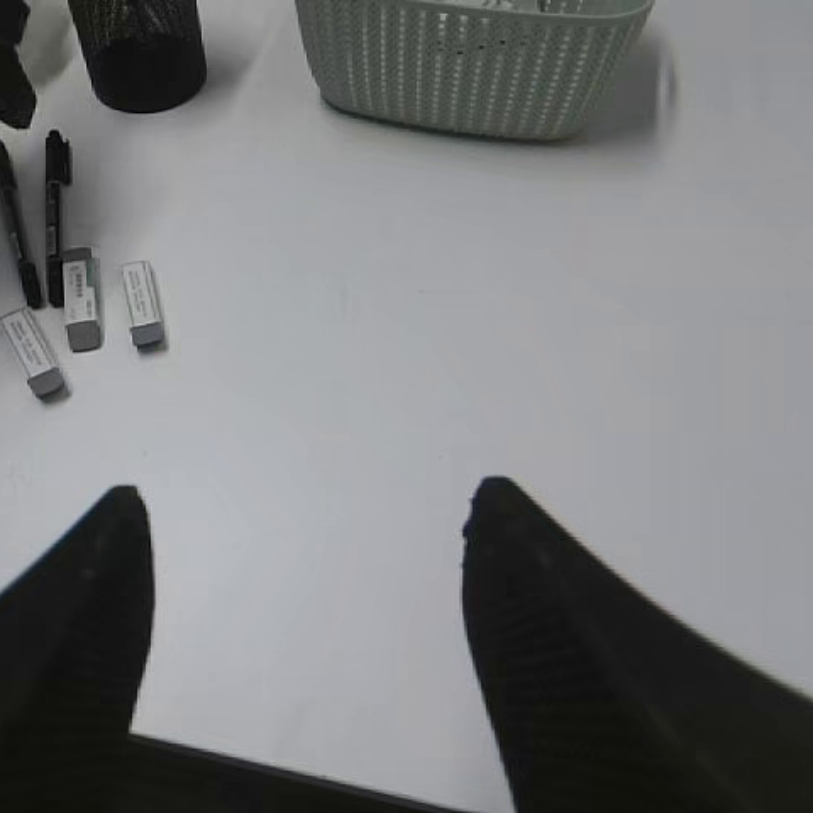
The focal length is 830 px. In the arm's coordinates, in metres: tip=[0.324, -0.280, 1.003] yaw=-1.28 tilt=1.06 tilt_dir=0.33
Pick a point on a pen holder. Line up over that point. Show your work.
Pen holder: pixel (141, 46)
Spot straight below the gripper: below the picture
Offset right in the picture ≈ -0.107 m
Offset up in the picture ≈ 0.404 m
Picture right, in the arm's axes = (cos(yaw), sin(yaw)) = (cos(-1.28), sin(-1.28)) = (0.287, -0.958)
Picture up, in the arm's axes = (-sin(yaw), cos(yaw)) = (0.958, 0.287)
Move = offset right * picture right + offset up * picture up = -0.107 * (0.287, -0.958) + 0.404 * (0.958, 0.287) = (0.356, 0.218) m
Goal = tip + move = (0.324, -0.280) + (0.356, 0.218) = (0.680, -0.062) m
Distance to move = sqrt(0.356^2 + 0.218^2) = 0.417 m
Lined up to begin with (within 0.02 m)? 0.417 >= 0.02, so no
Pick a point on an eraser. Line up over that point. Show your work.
Eraser: pixel (21, 329)
Spot straight below the gripper: below the picture
Offset right in the picture ≈ -0.157 m
Offset up in the picture ≈ 0.219 m
Picture right, in the arm's axes = (cos(yaw), sin(yaw)) = (cos(-1.28), sin(-1.28)) = (0.287, -0.958)
Picture up, in the arm's axes = (-sin(yaw), cos(yaw)) = (0.958, 0.287)
Move = offset right * picture right + offset up * picture up = -0.157 * (0.287, -0.958) + 0.219 * (0.958, 0.287) = (0.165, 0.213) m
Goal = tip + move = (0.324, -0.280) + (0.165, 0.213) = (0.489, -0.067) m
Distance to move = sqrt(0.165^2 + 0.213^2) = 0.269 m
Lined up to begin with (within 0.02 m)? 0.269 >= 0.02, so no
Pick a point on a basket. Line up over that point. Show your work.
Basket: pixel (458, 66)
Spot straight below the gripper: below the picture
Offset right in the picture ≈ 0.076 m
Offset up in the picture ≈ 0.359 m
Picture right, in the arm's axes = (cos(yaw), sin(yaw)) = (cos(-1.28), sin(-1.28)) = (0.287, -0.958)
Picture up, in the arm's axes = (-sin(yaw), cos(yaw)) = (0.958, 0.287)
Move = offset right * picture right + offset up * picture up = 0.076 * (0.287, -0.958) + 0.359 * (0.958, 0.287) = (0.366, 0.030) m
Goal = tip + move = (0.324, -0.280) + (0.366, 0.030) = (0.690, -0.250) m
Distance to move = sqrt(0.366^2 + 0.030^2) = 0.367 m
Lined up to begin with (within 0.02 m)? 0.367 >= 0.02, so no
